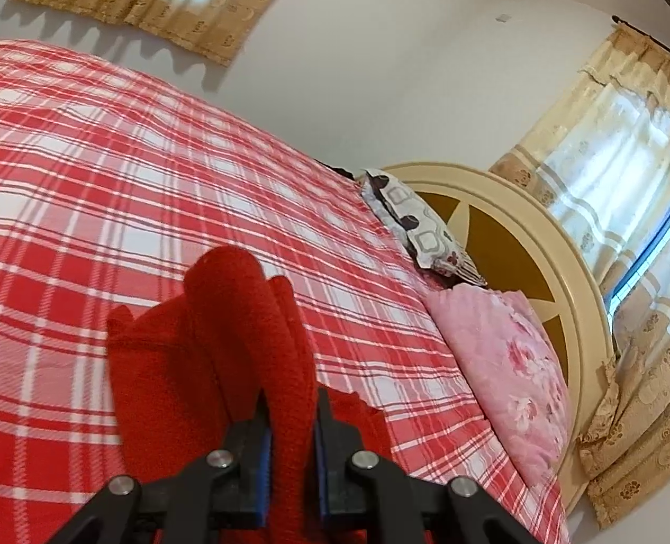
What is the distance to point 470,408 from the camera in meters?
0.601

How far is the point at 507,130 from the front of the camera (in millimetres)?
1342

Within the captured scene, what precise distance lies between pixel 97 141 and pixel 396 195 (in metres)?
1.083

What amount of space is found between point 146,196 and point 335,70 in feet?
6.308

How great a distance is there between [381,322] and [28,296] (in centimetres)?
52.9

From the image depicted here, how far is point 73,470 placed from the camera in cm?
11.6

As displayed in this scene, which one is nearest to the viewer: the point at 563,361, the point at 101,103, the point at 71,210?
the point at 71,210

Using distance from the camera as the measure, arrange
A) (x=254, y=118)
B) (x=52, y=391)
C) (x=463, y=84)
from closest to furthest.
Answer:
1. (x=52, y=391)
2. (x=463, y=84)
3. (x=254, y=118)

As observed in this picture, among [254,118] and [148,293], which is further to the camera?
[254,118]

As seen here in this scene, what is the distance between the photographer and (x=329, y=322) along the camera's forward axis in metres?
0.448

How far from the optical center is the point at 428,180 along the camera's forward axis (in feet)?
5.149

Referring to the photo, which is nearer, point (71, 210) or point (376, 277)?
point (71, 210)

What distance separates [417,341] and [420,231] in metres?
0.575

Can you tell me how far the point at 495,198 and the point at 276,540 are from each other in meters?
1.481

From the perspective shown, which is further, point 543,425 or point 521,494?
point 543,425

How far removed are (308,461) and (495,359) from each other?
77.1 cm

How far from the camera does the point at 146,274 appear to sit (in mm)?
275

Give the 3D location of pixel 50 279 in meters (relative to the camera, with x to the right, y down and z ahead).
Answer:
(-0.228, -0.003, 0.187)

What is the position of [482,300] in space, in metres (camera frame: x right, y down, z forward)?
(0.429, 0.071, 0.864)

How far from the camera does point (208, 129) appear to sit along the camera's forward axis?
0.759m

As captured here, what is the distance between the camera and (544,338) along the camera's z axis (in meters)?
0.911

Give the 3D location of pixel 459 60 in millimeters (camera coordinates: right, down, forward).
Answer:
(839, -1386, 1658)

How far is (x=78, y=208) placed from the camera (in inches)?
10.21
